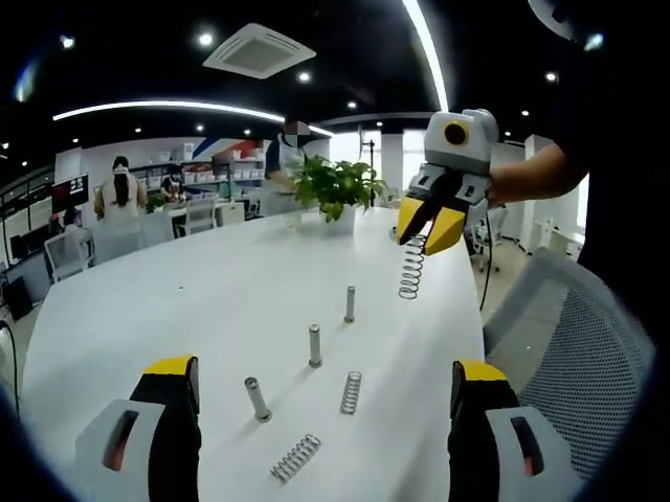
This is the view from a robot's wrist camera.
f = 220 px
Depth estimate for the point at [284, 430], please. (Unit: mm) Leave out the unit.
159

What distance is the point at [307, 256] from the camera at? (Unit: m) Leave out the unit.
0.636

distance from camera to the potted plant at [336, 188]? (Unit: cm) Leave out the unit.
83.9

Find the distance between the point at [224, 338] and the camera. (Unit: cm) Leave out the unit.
28.5

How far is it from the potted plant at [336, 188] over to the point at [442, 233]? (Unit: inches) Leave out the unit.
29.3

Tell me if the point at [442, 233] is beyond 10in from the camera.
no

